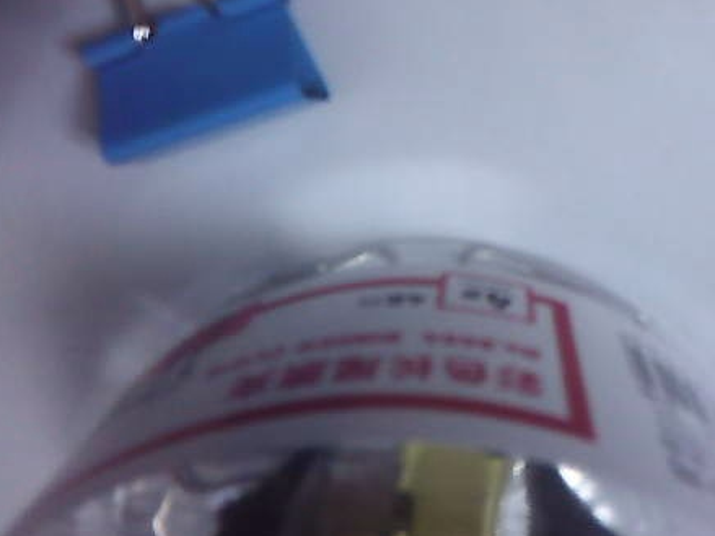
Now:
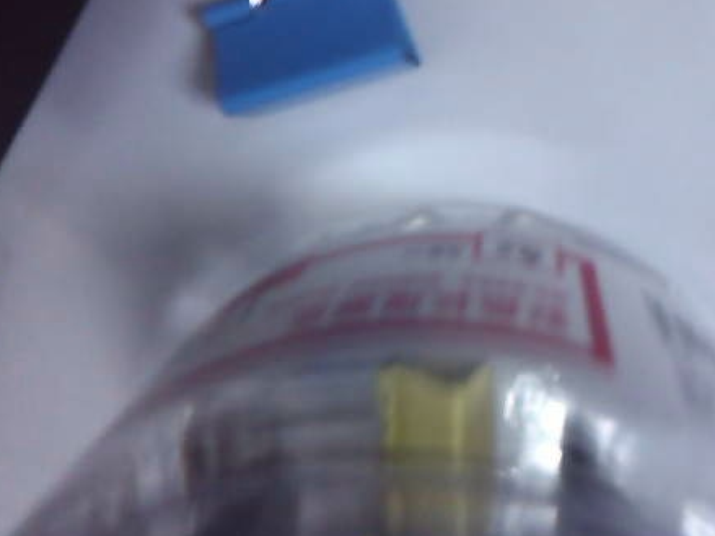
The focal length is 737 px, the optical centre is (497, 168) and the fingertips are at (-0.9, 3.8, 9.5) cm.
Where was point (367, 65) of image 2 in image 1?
[270, 101]
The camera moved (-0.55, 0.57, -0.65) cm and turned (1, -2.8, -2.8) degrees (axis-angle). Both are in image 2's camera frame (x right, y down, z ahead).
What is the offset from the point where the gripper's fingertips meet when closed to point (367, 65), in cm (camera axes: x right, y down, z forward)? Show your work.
Same point in image 1: (270, 101)
Lens distortion: small
Without the rotation = (270, 101) rotated by (-1, 2.8, 2.8) degrees = (312, 105)
Disparity in x = 312 - 367 = -55 px
Pixels from centre = 312 - 497 = -185 px
Depth = (focal length * move right - pixels from centre * move ahead) / disparity = (737 * (-0.55) - (-185) * (-0.65)) / (-55) = (-405.35 - 120.25) / (-55) = -525.6 / (-55) = 9.6 cm
Right of the camera = (x - centre x) * depth / focal length = (367 - 497) * 9.6 / 737 = -1.7 cm
Down from the camera = (y - centre y) * depth / focal length = (65 - 168) * 9.6 / 737 = -1.3 cm
From the fingertips = (right, down, depth) - fingertips = (-1.7, -1.3, 9.6) - (-0.9, 3.8, 9.5) = (-0.8, -5.1, 0.1) cm
Is that point where the fingertips would close? no
